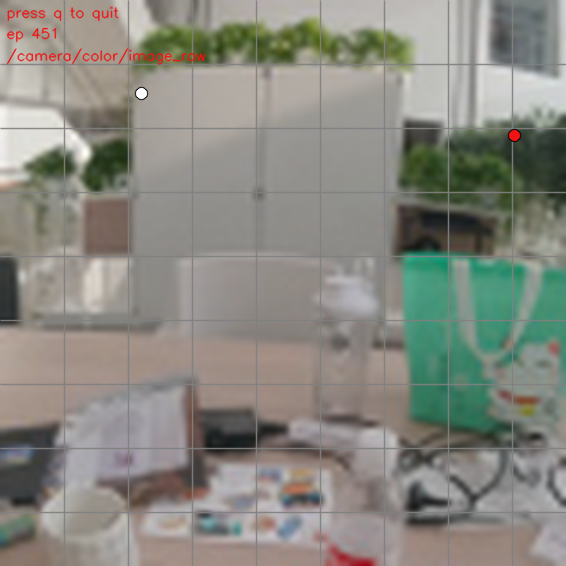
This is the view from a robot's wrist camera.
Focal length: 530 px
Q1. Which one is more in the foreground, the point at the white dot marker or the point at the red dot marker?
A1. The point at the white dot marker.

